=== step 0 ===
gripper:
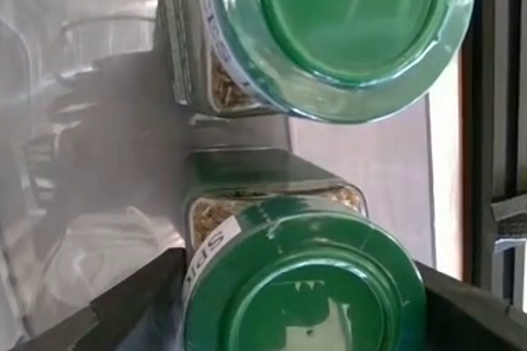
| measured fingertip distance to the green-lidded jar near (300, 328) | 3.0 cm |
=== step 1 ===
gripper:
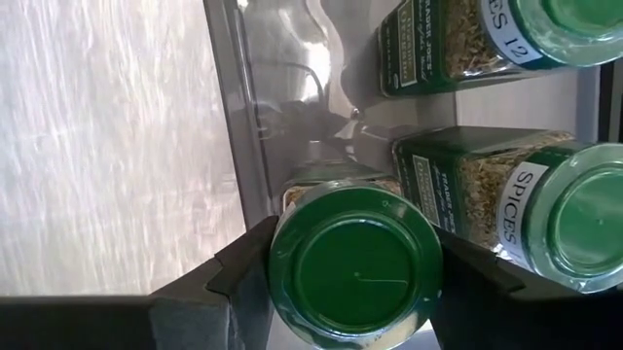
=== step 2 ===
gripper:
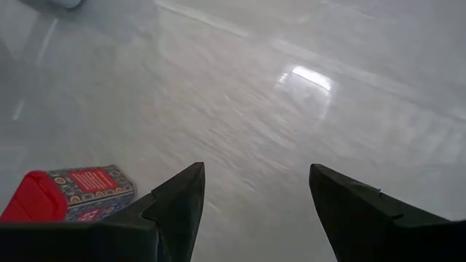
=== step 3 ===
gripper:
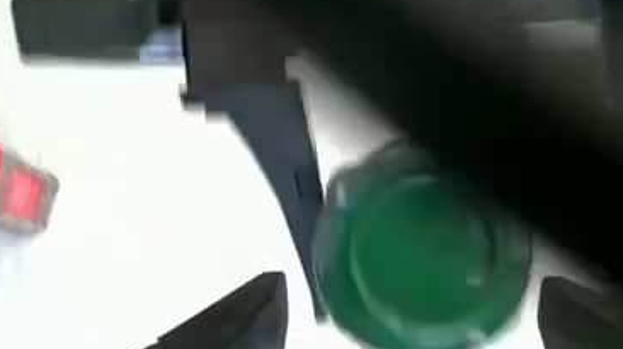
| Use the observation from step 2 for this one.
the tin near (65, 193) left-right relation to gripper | Left |
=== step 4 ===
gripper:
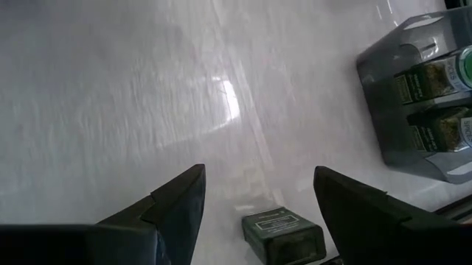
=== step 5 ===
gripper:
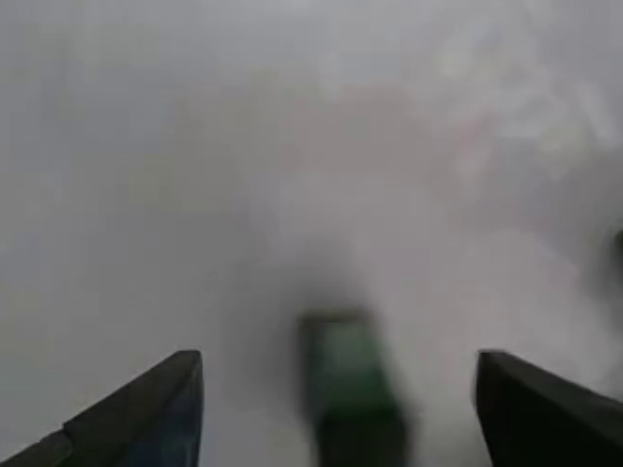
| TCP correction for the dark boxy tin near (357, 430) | Right 1.1 cm, down 5.5 cm |
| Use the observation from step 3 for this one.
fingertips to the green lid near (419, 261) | 0.7 cm |
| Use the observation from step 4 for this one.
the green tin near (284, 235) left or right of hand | Right |
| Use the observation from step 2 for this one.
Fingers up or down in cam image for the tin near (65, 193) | Down |
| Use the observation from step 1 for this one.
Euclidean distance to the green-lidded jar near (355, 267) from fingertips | 3.1 cm |
